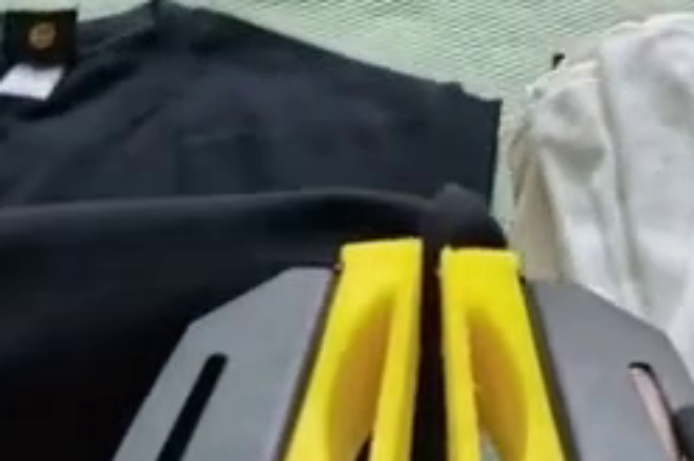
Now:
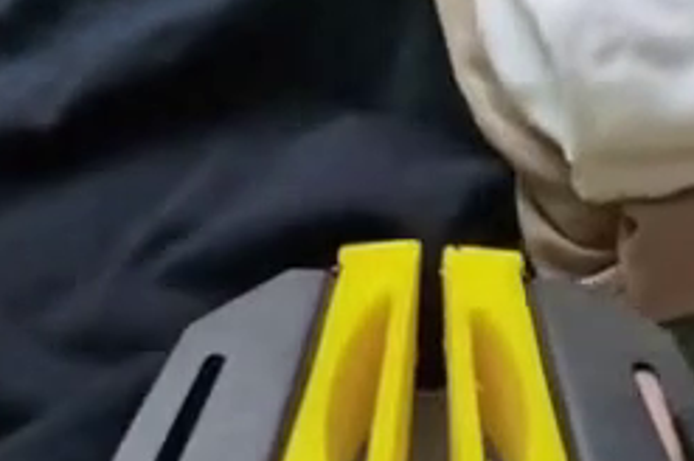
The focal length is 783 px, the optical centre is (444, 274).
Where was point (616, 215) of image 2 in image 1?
out of view
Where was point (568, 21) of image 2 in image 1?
out of view
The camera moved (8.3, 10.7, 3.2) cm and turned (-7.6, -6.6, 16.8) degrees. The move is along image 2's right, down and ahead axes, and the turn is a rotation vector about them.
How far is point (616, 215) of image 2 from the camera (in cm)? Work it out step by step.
In image 1: out of view, so can't triangulate
Depth ≈ 18.2 cm
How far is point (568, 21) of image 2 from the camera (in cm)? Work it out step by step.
In image 1: out of view, so can't triangulate
Depth ≈ 16.5 cm
